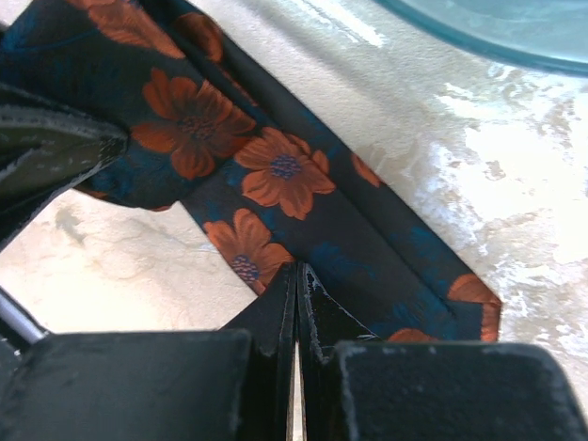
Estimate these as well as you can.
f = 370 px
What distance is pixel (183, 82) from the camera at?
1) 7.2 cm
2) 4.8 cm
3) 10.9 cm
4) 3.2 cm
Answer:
3
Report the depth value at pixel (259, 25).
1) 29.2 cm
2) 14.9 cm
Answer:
2
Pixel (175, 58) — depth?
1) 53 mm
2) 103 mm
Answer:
2
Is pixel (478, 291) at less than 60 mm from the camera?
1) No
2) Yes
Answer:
1
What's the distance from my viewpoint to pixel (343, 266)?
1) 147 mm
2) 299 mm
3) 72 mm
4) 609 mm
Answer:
1
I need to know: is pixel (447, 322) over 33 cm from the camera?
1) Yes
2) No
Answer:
2
